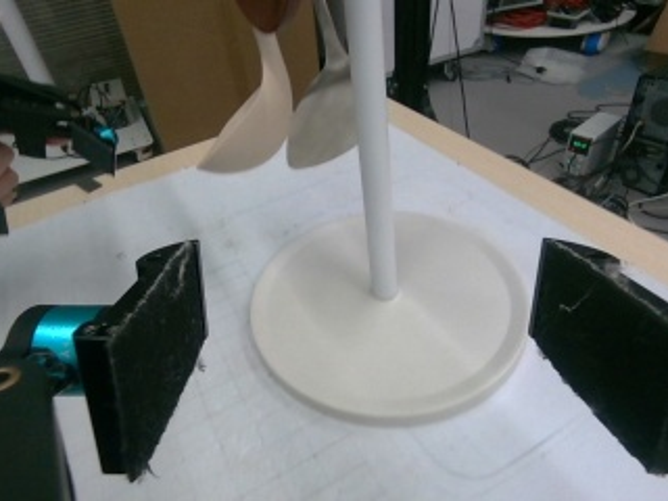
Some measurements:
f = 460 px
nearest to cam (the surface at x=140, y=197|the pole near x=370, y=147): The pole near x=370, y=147.
less depth (the surface at x=664, y=226 vs the surface at x=589, y=51): The surface at x=664, y=226.
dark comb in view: False.
